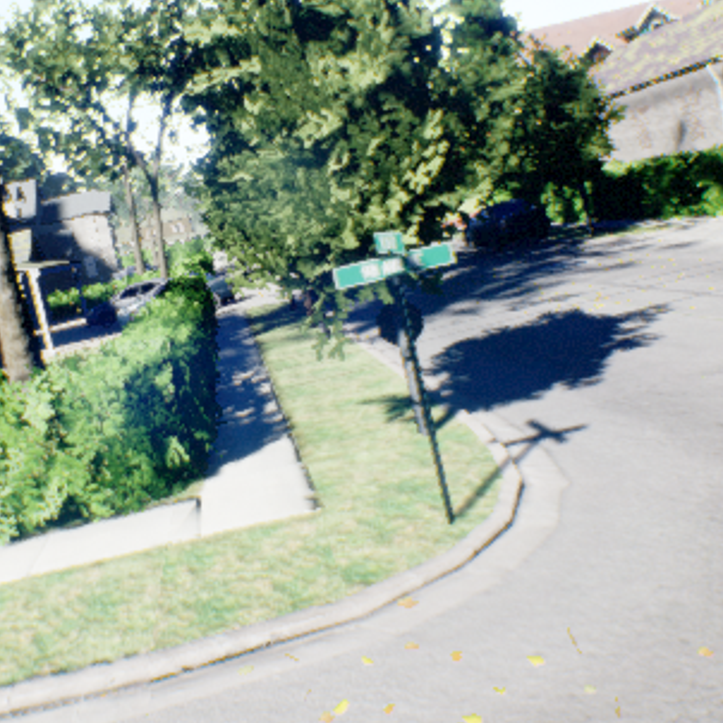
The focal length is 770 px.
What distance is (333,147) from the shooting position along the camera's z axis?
25.9 feet

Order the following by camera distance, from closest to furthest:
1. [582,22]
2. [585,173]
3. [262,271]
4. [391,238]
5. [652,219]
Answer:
[391,238] < [262,271] < [585,173] < [652,219] < [582,22]

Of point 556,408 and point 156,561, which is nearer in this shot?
point 156,561

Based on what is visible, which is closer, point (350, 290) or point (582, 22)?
point (350, 290)

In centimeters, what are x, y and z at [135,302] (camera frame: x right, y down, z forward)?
(-914, -240, 2960)

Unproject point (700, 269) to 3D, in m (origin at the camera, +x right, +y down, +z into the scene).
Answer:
(6.57, -1.99, 16.77)

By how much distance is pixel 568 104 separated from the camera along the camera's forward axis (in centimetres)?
2513

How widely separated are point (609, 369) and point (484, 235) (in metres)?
19.7

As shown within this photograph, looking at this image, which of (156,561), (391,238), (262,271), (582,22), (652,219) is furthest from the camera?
(582,22)

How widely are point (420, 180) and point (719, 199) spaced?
19101 millimetres

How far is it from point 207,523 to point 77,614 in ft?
5.71

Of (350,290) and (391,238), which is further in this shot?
(350,290)

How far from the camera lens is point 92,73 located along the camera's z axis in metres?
33.9

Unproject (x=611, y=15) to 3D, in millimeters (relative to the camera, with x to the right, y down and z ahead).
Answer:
(18708, -26813, 60455)

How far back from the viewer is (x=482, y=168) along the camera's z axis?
107 feet

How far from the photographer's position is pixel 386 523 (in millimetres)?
7056

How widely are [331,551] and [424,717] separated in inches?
84.3

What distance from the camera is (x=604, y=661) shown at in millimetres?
4919

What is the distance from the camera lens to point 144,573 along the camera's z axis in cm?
685

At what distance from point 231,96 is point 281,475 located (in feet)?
30.9

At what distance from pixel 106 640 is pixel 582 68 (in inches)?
943

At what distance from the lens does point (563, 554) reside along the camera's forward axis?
20.4ft

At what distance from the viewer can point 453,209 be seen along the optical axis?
7.95 metres
